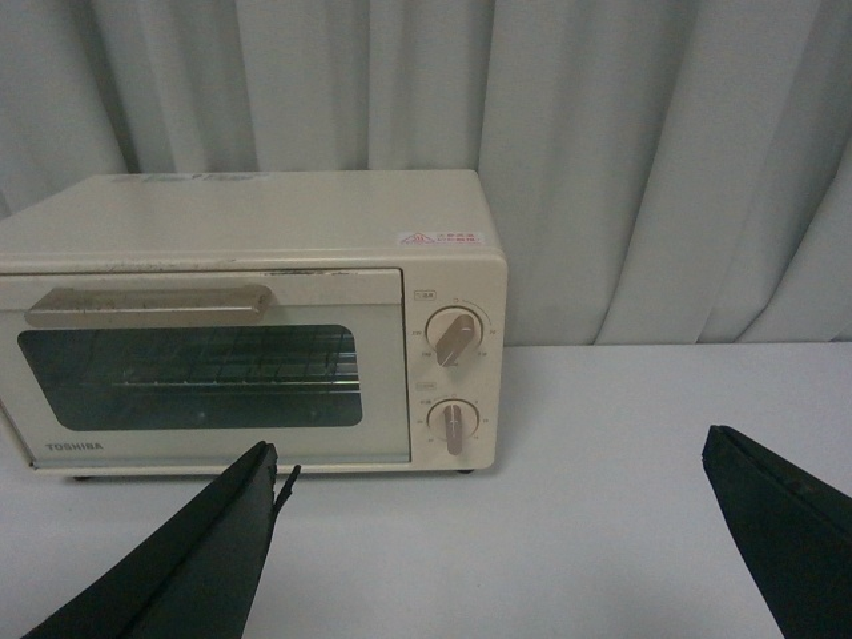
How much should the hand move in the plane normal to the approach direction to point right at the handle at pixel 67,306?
Move 210 millimetres left and 69 millimetres down.
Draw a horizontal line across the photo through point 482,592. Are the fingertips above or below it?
In the photo, the fingertips are above point 482,592.
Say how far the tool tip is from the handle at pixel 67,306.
Distance is 288 millimetres.
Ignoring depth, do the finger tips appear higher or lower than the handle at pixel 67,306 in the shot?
In the shot, the finger tips appear lower than the handle at pixel 67,306.
